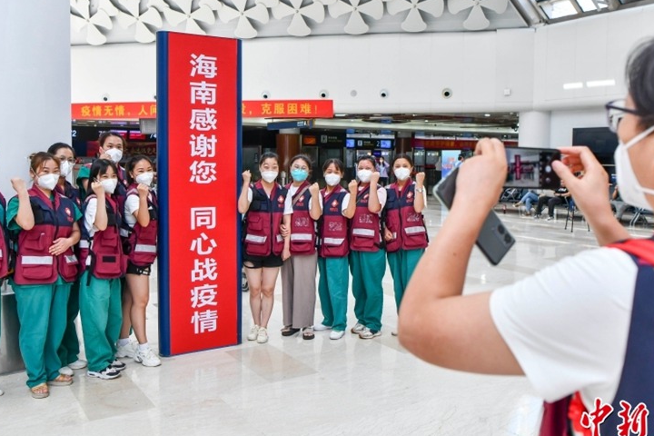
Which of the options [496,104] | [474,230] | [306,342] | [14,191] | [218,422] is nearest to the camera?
[474,230]

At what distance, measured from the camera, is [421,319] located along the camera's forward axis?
0.77m

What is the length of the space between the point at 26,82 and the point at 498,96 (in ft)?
43.5

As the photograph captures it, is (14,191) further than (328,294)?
No

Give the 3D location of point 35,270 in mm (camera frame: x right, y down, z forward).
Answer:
(-1719, 308, 3428)

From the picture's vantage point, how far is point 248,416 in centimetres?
320

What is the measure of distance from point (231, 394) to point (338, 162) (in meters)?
2.16

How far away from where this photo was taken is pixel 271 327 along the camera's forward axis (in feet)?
16.6

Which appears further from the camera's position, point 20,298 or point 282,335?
point 282,335

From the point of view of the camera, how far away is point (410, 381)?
12.4 feet

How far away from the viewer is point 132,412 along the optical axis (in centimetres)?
323

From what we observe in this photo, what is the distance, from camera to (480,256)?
9.04m

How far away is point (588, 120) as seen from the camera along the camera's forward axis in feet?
46.6

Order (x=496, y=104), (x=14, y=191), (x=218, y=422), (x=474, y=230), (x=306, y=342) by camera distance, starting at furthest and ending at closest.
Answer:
1. (x=496, y=104)
2. (x=306, y=342)
3. (x=14, y=191)
4. (x=218, y=422)
5. (x=474, y=230)

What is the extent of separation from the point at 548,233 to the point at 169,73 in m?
9.71

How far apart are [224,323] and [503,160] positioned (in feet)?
12.5

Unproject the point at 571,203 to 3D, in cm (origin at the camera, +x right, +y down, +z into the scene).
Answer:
(570, -33, 1354)

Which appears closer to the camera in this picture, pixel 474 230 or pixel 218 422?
pixel 474 230

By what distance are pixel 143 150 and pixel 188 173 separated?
1959 cm

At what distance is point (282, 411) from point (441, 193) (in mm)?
2655

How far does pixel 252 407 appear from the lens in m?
3.33

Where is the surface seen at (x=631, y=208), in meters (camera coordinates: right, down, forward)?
(7.18, -0.23, 13.70)

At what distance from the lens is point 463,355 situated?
74 centimetres
